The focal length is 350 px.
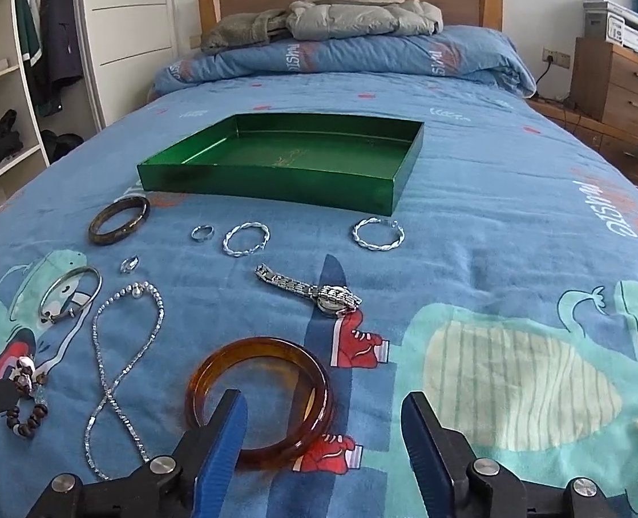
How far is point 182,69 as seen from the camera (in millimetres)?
1279

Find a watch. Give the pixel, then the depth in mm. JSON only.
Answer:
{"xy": [317, 291], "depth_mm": 226}

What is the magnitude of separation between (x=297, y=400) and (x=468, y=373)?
9.4 cm

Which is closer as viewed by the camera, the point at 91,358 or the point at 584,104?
the point at 91,358

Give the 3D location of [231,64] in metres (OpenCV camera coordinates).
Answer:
(-0.355, -0.813, 1.267)

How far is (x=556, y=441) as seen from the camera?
0.436 ft

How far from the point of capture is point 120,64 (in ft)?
4.363

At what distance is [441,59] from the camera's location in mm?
1133

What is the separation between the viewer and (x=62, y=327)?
0.754 ft

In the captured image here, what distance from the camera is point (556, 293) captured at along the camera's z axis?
0.694 ft

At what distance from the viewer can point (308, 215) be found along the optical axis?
0.994 feet

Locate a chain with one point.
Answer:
(127, 349)

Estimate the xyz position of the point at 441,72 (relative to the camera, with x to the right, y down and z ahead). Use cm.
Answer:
(45.6, -72.9, 115.8)

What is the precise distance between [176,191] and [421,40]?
1227 mm

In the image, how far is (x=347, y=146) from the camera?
449 mm

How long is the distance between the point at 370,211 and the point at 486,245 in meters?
0.102

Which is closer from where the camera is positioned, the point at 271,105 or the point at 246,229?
the point at 246,229

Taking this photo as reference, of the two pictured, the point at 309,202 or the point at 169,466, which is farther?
the point at 309,202

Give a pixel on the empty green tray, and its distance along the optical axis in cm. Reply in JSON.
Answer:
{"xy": [269, 185], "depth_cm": 32.4}

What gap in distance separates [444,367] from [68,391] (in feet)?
0.789
